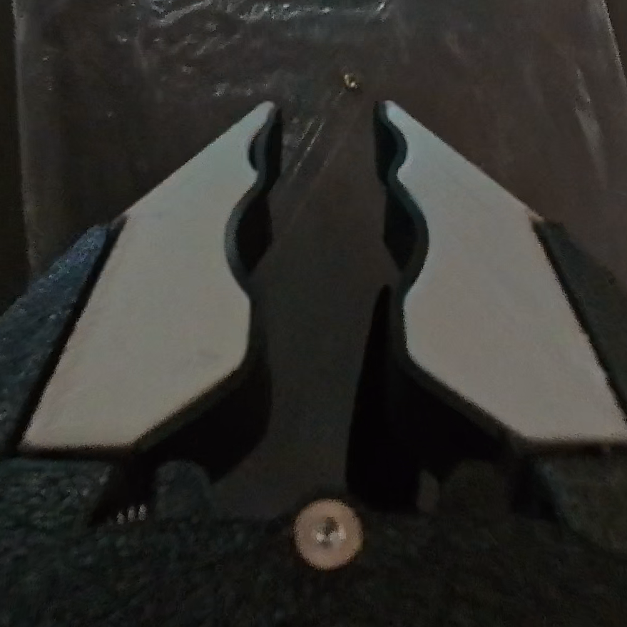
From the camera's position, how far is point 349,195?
0.519 feet

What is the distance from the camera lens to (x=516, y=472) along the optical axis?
2.72 inches

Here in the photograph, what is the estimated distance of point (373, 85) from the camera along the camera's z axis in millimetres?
155

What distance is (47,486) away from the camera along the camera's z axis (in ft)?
0.22

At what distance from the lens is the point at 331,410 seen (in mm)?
163

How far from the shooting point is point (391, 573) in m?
0.06

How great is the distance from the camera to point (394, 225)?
0.351 feet

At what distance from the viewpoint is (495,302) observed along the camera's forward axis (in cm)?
8.1
